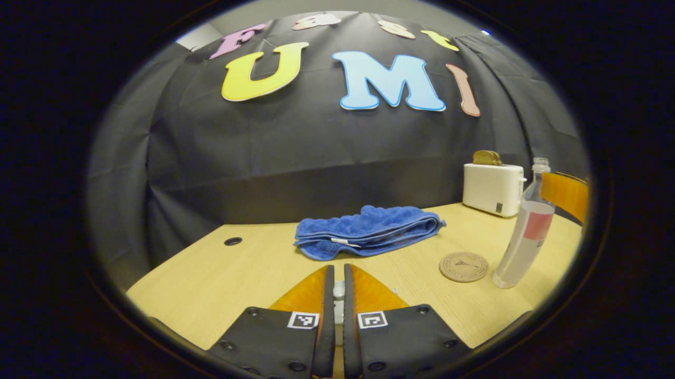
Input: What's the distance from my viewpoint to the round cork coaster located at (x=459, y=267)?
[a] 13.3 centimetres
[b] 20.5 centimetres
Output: b
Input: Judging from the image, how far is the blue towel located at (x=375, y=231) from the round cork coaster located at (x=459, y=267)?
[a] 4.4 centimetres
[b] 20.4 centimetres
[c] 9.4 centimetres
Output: b
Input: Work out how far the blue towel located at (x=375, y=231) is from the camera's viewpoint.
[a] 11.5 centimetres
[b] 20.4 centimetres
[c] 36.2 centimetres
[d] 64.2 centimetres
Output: c
